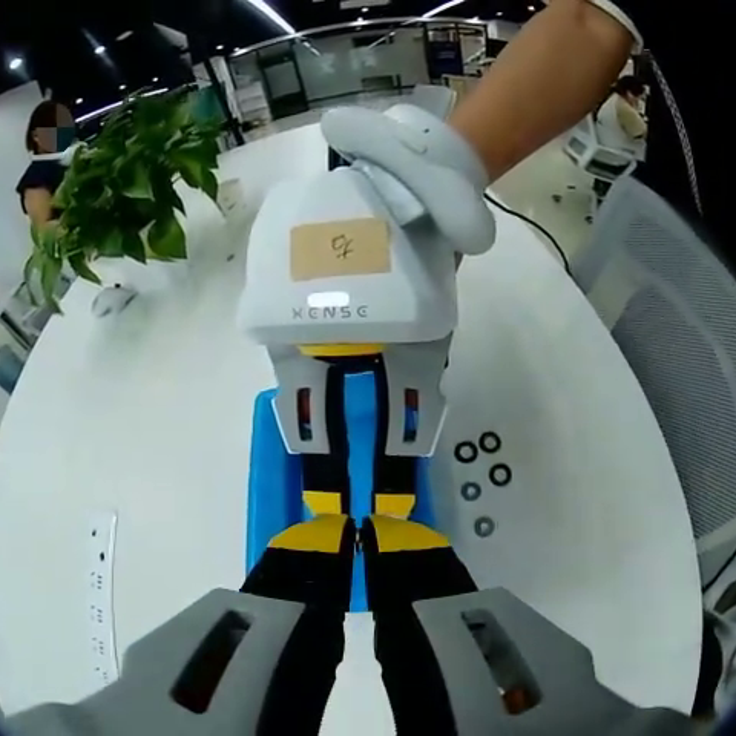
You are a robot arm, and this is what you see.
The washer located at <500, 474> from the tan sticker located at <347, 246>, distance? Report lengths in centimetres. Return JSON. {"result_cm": 22.5}
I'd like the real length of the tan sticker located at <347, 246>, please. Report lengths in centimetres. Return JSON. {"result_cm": 2.5}
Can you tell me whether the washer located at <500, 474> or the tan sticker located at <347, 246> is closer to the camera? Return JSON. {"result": "tan sticker"}
